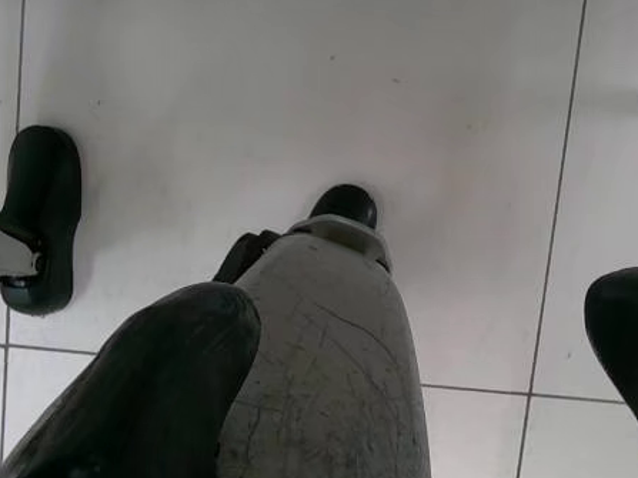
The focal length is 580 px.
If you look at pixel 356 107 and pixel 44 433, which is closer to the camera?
pixel 44 433

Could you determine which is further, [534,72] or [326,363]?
[534,72]

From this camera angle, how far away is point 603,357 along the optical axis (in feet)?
0.316

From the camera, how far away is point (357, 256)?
0.227 metres

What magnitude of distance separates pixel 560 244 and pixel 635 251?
0.251ft

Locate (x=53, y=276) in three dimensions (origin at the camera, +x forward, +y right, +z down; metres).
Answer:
(0.585, -0.256, 0.036)

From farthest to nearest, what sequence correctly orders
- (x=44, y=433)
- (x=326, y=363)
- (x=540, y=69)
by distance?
(x=540, y=69), (x=326, y=363), (x=44, y=433)

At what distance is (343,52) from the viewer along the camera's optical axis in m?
0.545

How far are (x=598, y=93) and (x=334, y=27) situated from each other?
260 mm

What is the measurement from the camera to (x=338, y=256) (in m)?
0.201

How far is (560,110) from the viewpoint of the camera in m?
0.535

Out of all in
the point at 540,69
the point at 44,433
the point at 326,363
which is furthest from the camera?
the point at 540,69

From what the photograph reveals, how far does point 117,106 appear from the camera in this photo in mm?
571

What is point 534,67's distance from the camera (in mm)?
533

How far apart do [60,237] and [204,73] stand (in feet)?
0.693

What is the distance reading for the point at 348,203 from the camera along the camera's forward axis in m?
0.538

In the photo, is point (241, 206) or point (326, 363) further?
point (241, 206)

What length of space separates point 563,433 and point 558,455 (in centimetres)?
2.5

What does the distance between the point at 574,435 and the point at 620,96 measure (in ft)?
1.142

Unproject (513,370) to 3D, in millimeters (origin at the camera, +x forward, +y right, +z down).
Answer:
(569, 197, 133)

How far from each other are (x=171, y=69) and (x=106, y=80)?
0.209 feet

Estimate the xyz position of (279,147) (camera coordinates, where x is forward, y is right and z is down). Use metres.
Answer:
(0.559, -0.037, -0.087)

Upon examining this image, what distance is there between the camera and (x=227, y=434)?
97 mm
